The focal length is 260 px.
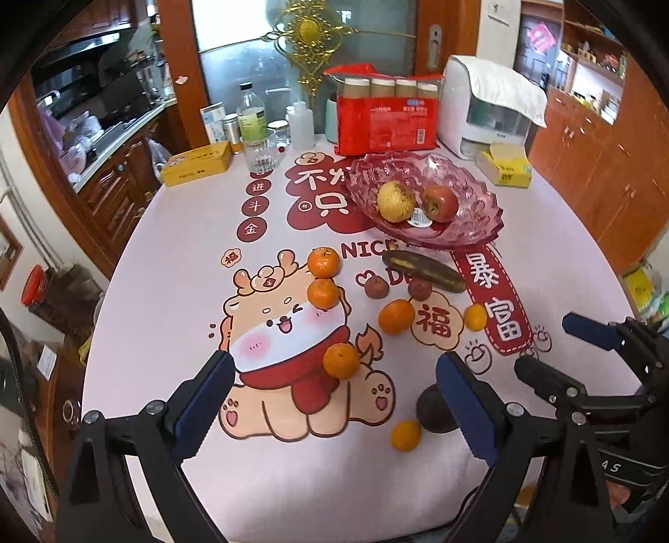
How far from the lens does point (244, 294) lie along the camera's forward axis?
0.349m

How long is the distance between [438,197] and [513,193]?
321 mm

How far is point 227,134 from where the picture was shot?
0.580m

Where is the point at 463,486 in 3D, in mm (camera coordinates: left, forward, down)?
(-147, 187, 238)

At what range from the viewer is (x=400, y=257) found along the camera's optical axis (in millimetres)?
330

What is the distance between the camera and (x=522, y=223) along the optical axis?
0.449 metres

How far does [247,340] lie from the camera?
307 mm

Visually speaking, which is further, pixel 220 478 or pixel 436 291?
pixel 436 291

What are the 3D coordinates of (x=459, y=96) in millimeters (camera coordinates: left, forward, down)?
(-309, 477, -439)

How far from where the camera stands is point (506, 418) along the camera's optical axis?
0.196 ft

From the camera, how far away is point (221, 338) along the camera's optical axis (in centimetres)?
30.7

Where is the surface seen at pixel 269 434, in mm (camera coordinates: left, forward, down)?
(71, 236, 177)

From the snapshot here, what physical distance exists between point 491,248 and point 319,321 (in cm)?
32.4

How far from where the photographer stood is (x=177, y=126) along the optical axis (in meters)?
1.650

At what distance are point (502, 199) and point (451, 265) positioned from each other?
0.957ft

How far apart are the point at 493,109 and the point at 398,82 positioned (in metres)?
0.257

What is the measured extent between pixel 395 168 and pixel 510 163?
1.114ft

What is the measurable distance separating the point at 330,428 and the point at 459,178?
47.5 cm

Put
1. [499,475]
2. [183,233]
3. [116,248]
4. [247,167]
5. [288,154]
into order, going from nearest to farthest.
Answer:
[499,475] → [183,233] → [247,167] → [288,154] → [116,248]

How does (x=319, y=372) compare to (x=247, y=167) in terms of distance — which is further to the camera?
(x=247, y=167)

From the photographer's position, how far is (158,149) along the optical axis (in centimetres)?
135.6

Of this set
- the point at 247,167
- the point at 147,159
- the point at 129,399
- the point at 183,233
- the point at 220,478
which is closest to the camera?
the point at 220,478

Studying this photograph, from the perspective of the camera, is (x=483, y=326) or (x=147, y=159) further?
(x=147, y=159)
